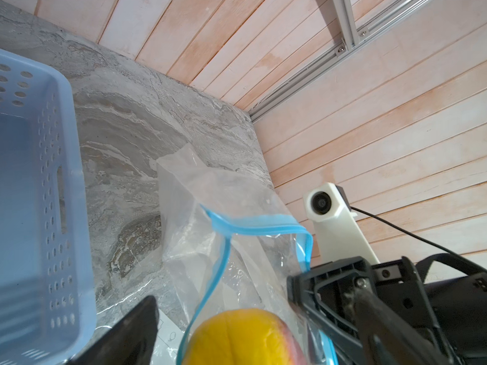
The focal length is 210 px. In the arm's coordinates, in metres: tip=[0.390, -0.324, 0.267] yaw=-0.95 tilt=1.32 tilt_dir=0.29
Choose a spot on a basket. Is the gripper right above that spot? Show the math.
Basket: pixel (29, 287)
Where the gripper would land: (72, 338)
Gap right in the picture ≈ -0.054 m
Gap up in the picture ≈ 0.035 m
Picture right, in the arm's axes = (cos(yaw), sin(yaw)) = (cos(-0.95), sin(-0.95)) = (0.582, -0.813)
Picture up, in the arm's axes = (-sin(yaw), cos(yaw)) = (0.813, 0.582)
Move = gap right · picture right + gap up · picture up = -0.054 · (0.582, -0.813) + 0.035 · (0.813, 0.582) = (-0.003, 0.064) m
New position = tip + move = (0.390, -0.324) + (-0.003, 0.064) = (0.387, -0.260) m
Length of the move = √((-0.003)² + 0.064²) = 0.064 m
Lined up (within 0.02 m)? 0.064 ≥ 0.02, so no
